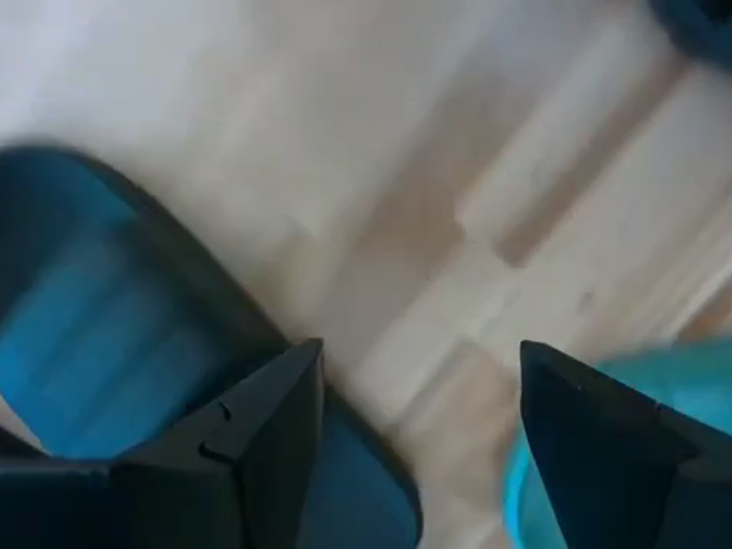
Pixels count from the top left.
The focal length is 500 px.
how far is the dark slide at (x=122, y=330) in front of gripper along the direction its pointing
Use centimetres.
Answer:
About 6.4 cm.
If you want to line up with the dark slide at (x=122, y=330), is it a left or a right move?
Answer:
Left.
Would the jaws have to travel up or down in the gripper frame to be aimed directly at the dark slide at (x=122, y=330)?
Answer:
Down.
